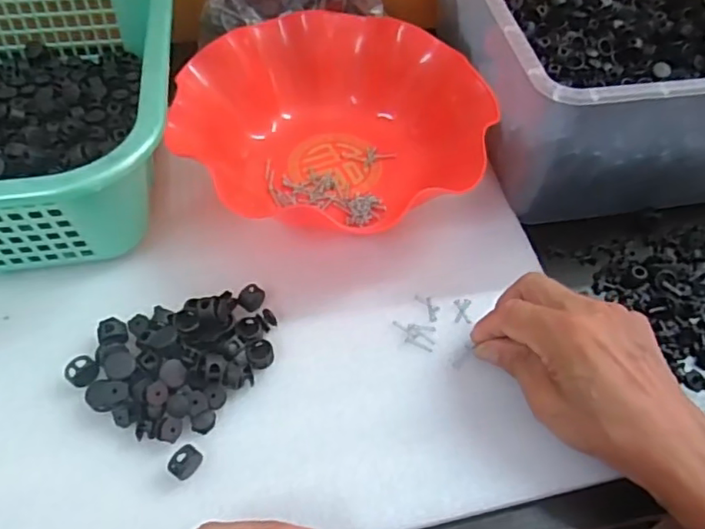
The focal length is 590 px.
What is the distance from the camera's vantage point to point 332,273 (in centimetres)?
41.0

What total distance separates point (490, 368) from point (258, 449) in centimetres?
14.9

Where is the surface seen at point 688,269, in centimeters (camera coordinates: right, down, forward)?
(25.1, 0.4, 42.7)

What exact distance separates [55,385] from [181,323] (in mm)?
79

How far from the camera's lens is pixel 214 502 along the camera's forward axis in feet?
1.044

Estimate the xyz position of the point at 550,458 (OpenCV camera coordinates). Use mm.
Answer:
(114, 112, 332)

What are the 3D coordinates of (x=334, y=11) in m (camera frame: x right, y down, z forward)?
(-0.014, -0.207, 0.489)

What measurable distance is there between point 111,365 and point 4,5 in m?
0.360

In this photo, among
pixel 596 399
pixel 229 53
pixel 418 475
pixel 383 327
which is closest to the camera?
pixel 596 399

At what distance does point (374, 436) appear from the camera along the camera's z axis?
0.345 m

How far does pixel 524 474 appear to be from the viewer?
329 mm

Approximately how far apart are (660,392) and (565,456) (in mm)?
64

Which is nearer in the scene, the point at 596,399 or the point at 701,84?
the point at 596,399

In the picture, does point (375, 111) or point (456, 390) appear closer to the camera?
point (456, 390)

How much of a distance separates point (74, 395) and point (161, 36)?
0.798 feet

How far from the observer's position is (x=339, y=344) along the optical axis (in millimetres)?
379

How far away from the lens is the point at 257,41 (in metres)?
0.481

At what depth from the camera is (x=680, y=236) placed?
44.7 centimetres

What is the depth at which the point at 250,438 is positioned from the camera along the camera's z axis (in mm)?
341

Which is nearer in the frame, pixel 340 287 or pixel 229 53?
pixel 340 287

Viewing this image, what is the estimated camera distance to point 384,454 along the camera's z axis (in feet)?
1.110

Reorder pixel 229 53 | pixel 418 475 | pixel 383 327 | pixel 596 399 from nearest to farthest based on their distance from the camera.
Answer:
pixel 596 399, pixel 418 475, pixel 383 327, pixel 229 53

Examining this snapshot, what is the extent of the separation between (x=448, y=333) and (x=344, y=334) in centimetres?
6.8
